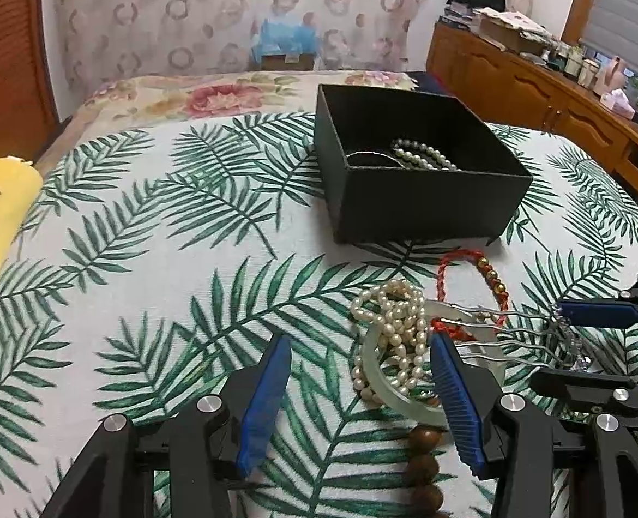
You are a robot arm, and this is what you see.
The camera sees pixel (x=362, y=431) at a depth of 13 centimetres.
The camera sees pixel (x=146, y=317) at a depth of 16 centimetres.
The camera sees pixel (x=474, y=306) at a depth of 18 centimetres.
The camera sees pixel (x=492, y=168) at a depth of 22 centimetres.
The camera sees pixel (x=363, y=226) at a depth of 20 centimetres.
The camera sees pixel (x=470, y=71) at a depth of 158 centimetres.
